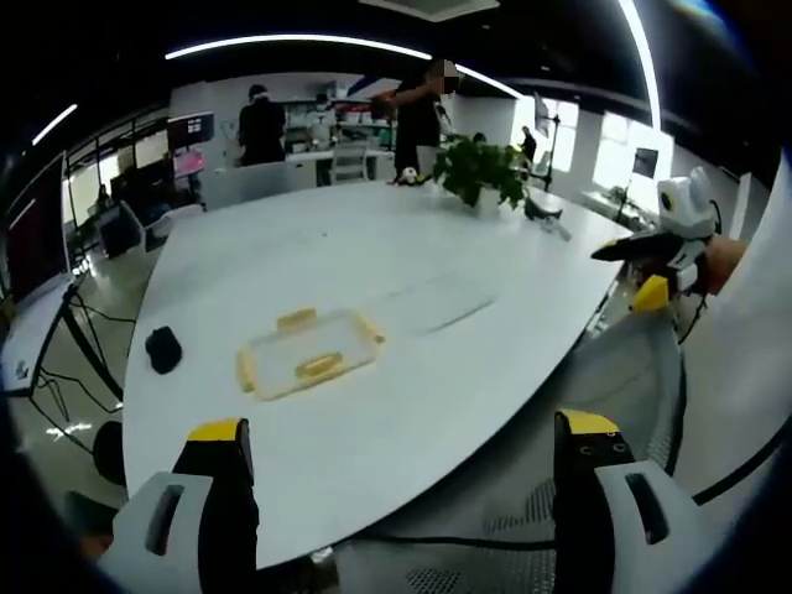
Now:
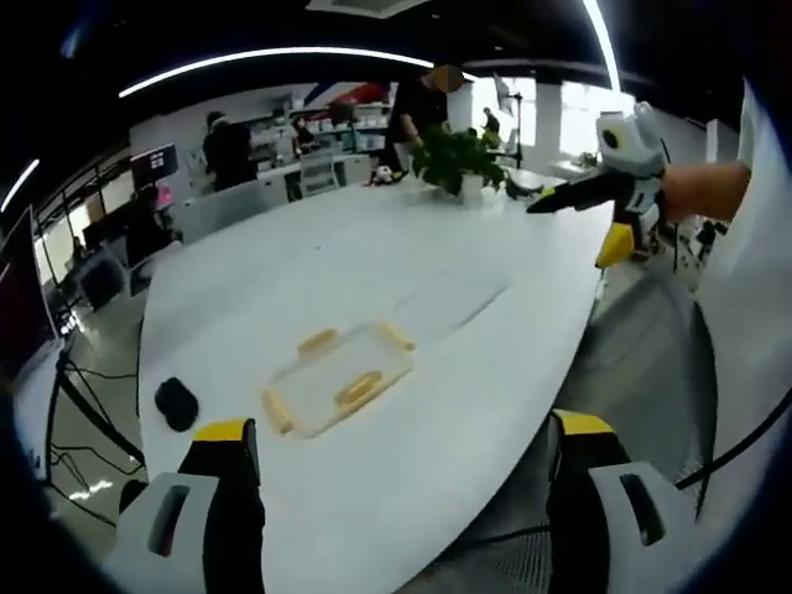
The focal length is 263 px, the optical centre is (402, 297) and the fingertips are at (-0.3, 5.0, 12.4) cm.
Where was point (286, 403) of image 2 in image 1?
[254, 368]
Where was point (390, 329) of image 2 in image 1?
[363, 320]
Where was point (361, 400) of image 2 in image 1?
[322, 376]
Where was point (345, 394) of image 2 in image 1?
[304, 368]
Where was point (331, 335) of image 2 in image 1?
[310, 315]
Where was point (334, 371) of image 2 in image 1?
[303, 347]
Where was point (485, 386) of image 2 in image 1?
[444, 389]
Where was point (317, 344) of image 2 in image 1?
[295, 320]
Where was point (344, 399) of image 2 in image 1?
[304, 372]
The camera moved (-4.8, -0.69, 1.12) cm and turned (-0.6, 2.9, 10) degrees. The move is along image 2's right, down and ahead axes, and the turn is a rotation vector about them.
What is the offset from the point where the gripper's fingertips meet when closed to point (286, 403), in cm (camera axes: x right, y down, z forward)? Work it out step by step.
Match in image 1: (254, 368)
Lens distortion: too large to triangulate
Depth by eye ~ 28.0 cm
Right of the camera ~ -14.3 cm
Down from the camera ~ 13.0 cm
From the fingertips = (right, down, depth) - fingertips = (-14.3, 13.0, 28.0) - (-0.3, 5.0, 12.4) = (-14.0, 8.0, 15.6) cm
Between the fingers? no
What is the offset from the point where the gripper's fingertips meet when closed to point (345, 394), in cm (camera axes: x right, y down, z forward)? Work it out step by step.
Match in image 1: (304, 368)
Lens distortion: too large to triangulate
Depth by eye ~ 26.3 cm
Right of the camera ~ -6.1 cm
Down from the camera ~ 10.3 cm
From the fingertips = (right, down, depth) - fingertips = (-6.1, 10.3, 26.3) - (-0.3, 5.0, 12.4) = (-5.8, 5.3, 13.9) cm
Between the fingers? no
